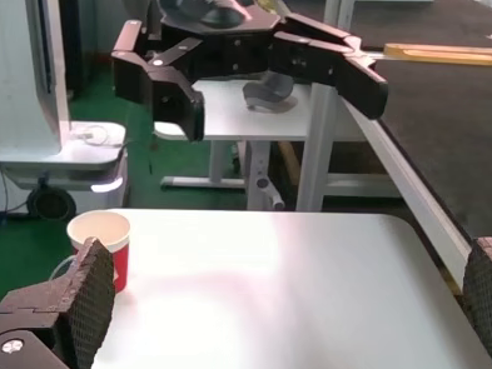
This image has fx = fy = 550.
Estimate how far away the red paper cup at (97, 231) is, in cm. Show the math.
Physical size ~ 9.3 cm
Opposite edges: (80, 215), (128, 261)
Size in pixels = sqrt((128 - 80)**2 + (261 - 215)**2) = 66 px
Distance = focal length * physical size / size in pixels = 550 * 9.3 / 66 = 77.5 cm
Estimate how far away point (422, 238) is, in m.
1.03
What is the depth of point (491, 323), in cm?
13.2
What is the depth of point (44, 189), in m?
2.23
